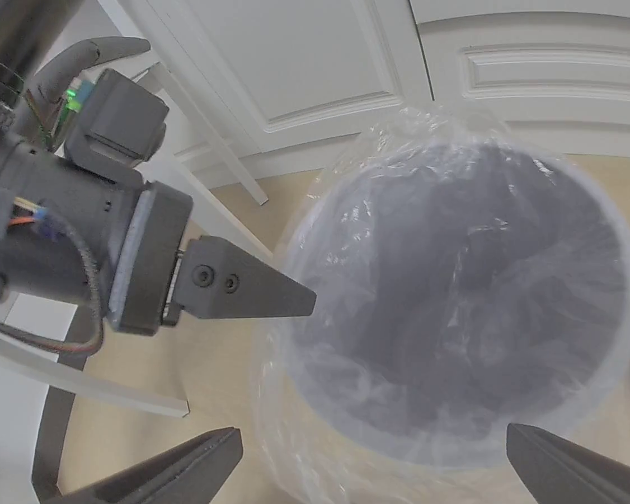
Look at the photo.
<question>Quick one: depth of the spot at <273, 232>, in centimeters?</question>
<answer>64.6 cm</answer>
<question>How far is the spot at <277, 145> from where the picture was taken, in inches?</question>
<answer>25.4 in</answer>
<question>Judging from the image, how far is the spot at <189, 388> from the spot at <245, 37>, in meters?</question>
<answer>0.633 m</answer>
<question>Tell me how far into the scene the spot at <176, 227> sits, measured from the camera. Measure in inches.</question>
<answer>3.7 in</answer>
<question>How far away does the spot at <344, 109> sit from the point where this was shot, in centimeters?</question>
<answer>51.3 cm</answer>
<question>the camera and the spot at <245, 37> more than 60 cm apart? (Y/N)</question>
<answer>N</answer>
